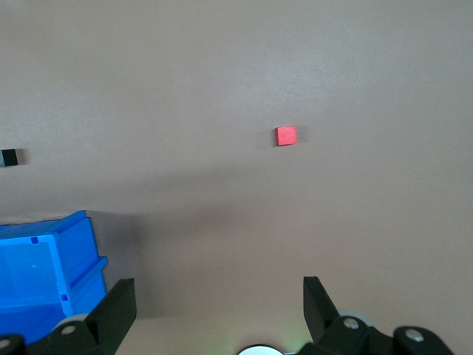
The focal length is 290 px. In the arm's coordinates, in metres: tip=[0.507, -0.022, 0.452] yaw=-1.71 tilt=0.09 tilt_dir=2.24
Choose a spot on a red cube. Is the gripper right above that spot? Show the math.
Red cube: pixel (287, 135)
Spot straight below the gripper: (244, 168)
Error right in the image ≈ 0.087 m
Error up in the image ≈ 0.070 m
Image right, in the arm's axes = (cos(yaw), sin(yaw)) = (cos(-1.71), sin(-1.71)) = (-0.139, -0.990)
Image up, in the arm's axes = (-sin(yaw), cos(yaw)) = (0.990, -0.139)
Move = error right · image right + error up · image up = 0.087 · (-0.139, -0.990) + 0.070 · (0.990, -0.139) = (0.057, -0.096) m
Target = tip + move = (0.507, -0.022) + (0.057, -0.096) = (0.564, -0.118) m
Distance to move = √(0.057² + (-0.096)²) = 0.112 m
Lined up (within 0.02 m)? 0.112 ≥ 0.02, so no
